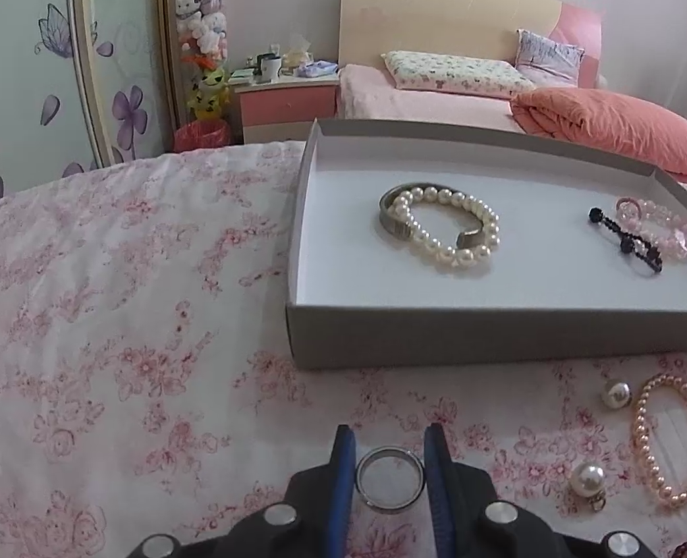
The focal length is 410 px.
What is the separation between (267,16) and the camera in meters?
1.739

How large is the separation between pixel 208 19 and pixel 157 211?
183.3 cm

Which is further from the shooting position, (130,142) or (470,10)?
(470,10)

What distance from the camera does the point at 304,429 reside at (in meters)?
0.141

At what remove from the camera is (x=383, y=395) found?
0.152m

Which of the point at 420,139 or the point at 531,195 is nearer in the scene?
the point at 531,195

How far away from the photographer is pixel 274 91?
5.581ft

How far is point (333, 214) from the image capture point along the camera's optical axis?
0.248 m

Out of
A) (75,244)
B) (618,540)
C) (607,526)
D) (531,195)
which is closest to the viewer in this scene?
(618,540)

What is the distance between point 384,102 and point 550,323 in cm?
146.2

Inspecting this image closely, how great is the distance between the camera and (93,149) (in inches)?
47.43

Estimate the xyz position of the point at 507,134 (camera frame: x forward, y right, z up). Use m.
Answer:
(0.302, 0.131, 0.124)

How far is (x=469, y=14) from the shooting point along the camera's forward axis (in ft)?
5.650

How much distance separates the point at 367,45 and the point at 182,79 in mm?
946

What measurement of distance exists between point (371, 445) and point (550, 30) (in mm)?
2454

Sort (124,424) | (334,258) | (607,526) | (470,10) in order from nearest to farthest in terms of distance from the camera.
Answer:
(607,526)
(124,424)
(334,258)
(470,10)

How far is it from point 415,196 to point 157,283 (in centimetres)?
16.5

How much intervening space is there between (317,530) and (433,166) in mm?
283

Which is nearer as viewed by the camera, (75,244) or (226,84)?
(75,244)

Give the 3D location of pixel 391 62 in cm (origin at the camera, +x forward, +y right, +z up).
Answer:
(169.6, 19.3, 102.0)

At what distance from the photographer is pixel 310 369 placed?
16.1 cm

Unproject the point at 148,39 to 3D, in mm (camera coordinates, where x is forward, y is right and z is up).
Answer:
(1520, -948, 1165)

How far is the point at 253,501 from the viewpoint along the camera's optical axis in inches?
4.68
